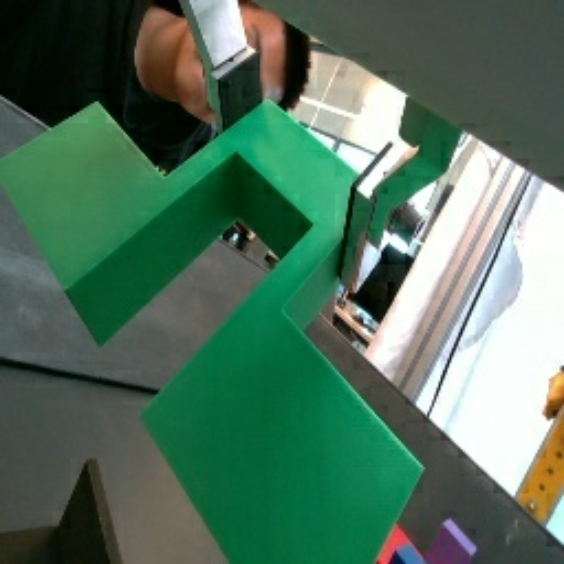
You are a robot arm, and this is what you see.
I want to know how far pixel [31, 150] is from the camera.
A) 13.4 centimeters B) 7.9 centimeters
A)
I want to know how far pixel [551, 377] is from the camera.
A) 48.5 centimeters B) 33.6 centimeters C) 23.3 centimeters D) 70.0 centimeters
A)
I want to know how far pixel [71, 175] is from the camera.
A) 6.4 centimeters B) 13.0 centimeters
B)
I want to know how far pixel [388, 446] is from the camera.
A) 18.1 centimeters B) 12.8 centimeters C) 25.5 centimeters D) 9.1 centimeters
D)
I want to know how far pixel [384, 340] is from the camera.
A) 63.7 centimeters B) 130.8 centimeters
A)
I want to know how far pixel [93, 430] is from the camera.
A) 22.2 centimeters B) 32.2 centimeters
B)
